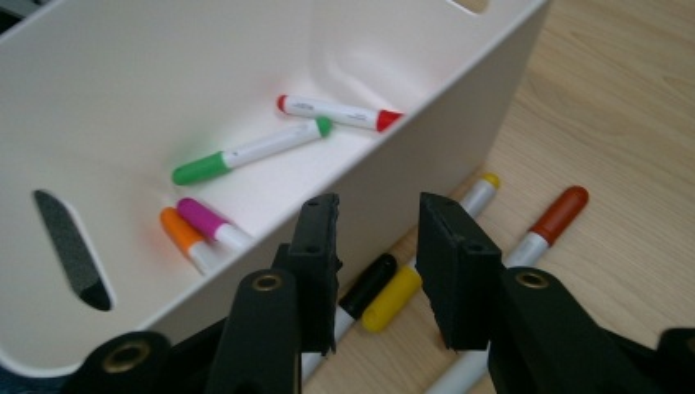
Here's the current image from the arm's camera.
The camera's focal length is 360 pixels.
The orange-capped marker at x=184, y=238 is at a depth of twenty-five centimetres.
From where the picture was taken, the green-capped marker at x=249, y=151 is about twenty-eight centimetres away.
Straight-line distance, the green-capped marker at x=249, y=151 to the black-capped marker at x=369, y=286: fourteen centimetres.
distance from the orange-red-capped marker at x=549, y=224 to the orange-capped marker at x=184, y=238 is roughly twenty-five centimetres
